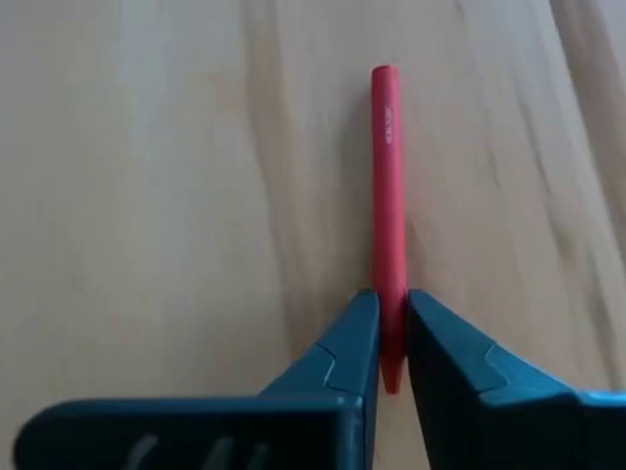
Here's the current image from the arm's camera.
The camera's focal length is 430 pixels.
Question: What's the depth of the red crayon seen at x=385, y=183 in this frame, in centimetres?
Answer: ~10.3 centimetres.

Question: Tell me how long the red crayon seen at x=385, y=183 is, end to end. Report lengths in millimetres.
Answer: ~81 millimetres.

